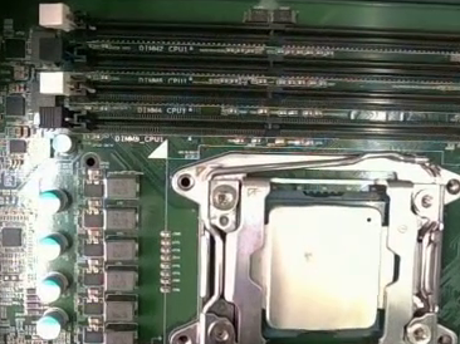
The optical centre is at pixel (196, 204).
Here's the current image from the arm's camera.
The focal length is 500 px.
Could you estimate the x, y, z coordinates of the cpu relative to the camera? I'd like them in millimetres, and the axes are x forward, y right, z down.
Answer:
(170, 44, 23)
